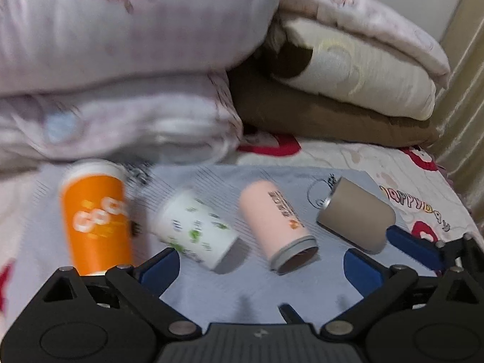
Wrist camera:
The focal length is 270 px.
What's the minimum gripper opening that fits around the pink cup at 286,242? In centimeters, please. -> It's about 5.4 cm across.
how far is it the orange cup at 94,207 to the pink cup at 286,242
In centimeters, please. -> Roughly 20.1 cm.
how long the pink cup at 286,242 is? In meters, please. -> It comes to about 0.118 m.
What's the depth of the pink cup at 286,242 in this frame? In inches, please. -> Around 11.0 in.
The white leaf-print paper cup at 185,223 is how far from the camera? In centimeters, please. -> Roughly 25.7 cm from the viewpoint.
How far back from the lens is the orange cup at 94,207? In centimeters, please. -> Maybe 22.1 cm.
